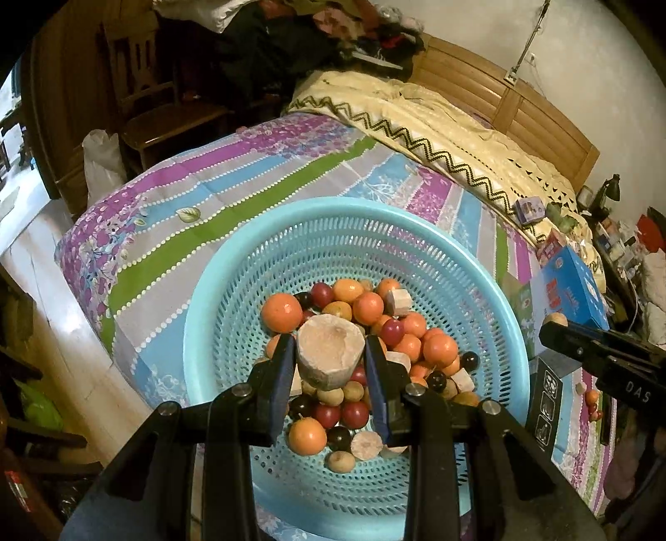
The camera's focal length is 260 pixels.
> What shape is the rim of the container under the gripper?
The rim is round.
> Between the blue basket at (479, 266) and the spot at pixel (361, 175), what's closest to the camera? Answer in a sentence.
That's the blue basket at (479, 266).
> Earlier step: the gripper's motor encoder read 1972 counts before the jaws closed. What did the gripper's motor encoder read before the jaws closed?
1972 counts
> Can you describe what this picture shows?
A black gripper holds a pale, chunky piece over a light blue perforated basket of small round fruit-like items and blocks, set on a bed with a striped, floral cover in a cluttered room.
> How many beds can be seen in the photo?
Just one
